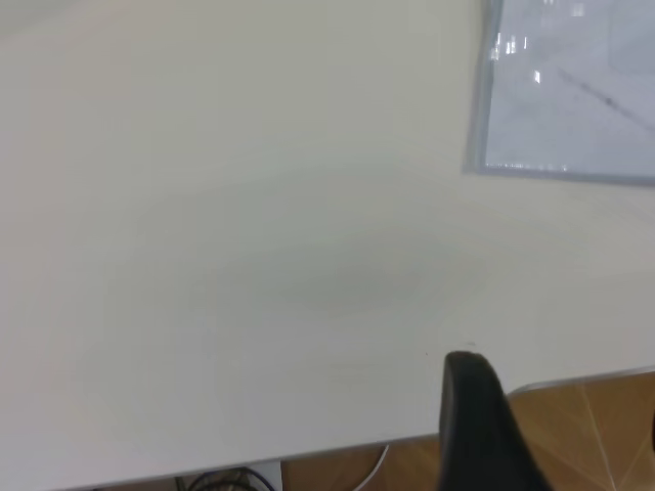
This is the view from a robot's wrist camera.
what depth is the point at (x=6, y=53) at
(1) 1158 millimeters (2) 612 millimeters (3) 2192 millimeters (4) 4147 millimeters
2
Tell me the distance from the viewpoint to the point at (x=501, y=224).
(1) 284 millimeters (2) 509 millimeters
2
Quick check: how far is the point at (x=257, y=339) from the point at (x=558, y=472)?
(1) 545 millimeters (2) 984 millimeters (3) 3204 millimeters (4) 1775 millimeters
2
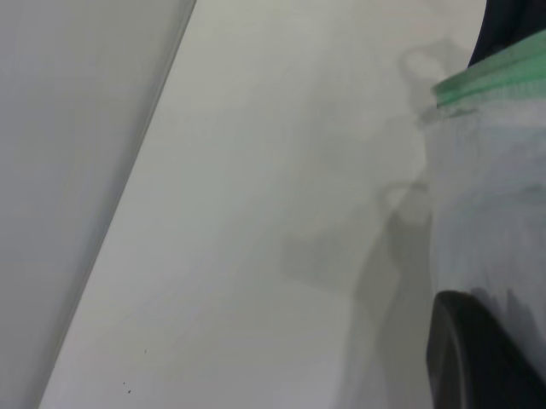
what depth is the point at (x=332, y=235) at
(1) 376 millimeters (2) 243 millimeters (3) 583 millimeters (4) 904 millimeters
1
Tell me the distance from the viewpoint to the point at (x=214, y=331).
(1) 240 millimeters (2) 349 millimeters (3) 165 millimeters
2
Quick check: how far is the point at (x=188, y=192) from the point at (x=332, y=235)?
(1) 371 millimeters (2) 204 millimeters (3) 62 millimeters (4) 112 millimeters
4
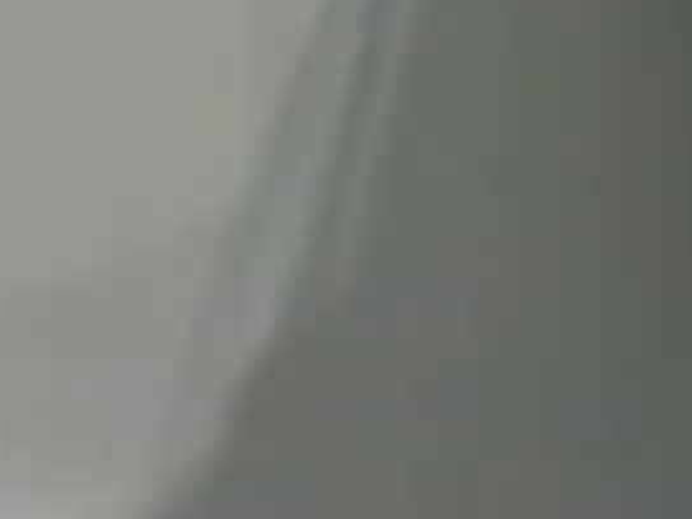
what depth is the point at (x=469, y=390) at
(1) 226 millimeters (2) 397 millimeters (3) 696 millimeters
1
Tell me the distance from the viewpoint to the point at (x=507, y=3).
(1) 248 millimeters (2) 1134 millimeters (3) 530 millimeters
1
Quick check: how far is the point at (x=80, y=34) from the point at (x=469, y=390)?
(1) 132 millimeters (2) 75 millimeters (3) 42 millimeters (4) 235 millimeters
2
